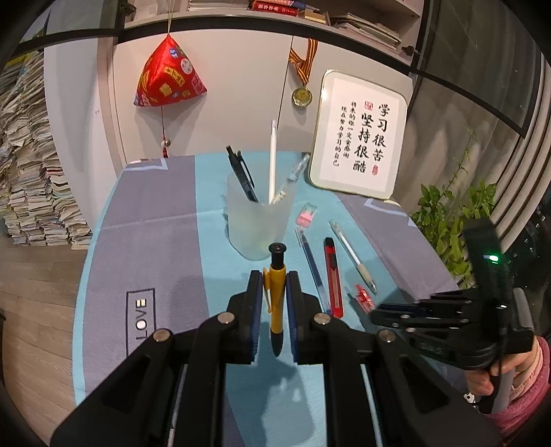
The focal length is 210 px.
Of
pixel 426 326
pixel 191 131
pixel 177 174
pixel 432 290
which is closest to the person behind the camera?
pixel 426 326

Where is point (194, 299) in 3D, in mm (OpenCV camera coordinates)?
(-91, 83, 211)

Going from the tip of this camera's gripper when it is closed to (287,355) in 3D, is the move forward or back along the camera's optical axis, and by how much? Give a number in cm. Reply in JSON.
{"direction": "forward", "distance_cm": 5.3}

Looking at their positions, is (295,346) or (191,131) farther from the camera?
(191,131)

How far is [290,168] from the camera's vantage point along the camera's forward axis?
16.99 inches

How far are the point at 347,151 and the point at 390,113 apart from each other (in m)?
0.131

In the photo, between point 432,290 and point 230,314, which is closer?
point 230,314

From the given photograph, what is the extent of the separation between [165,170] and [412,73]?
0.931 m

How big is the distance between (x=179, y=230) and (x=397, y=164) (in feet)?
1.398

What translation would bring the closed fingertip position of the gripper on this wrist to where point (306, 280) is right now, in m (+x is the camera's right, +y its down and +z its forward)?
(0.037, 0.034, 0.121)

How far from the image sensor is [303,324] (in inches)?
2.90

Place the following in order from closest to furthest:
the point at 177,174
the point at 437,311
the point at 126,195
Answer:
1. the point at 437,311
2. the point at 126,195
3. the point at 177,174

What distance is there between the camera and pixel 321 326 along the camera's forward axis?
0.234ft

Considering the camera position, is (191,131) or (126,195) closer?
(126,195)

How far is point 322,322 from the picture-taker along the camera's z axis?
0.073m

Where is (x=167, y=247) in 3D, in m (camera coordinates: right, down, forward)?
(-0.144, 0.031, 0.251)

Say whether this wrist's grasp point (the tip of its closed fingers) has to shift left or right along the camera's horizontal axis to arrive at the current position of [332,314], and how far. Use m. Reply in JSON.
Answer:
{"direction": "right", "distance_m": 0.064}

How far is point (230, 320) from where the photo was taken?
7.4cm

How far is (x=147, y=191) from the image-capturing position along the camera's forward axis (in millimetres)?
321

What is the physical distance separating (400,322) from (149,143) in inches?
28.85

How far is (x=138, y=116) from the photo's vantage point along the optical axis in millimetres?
468

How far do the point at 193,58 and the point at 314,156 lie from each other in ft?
1.423

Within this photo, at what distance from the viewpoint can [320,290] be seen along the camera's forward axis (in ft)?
0.800

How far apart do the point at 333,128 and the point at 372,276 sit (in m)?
0.268

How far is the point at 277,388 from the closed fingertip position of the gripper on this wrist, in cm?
12.3

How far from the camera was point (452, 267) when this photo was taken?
52.3cm

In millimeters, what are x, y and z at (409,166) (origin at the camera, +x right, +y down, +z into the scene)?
(606, -264, 797)
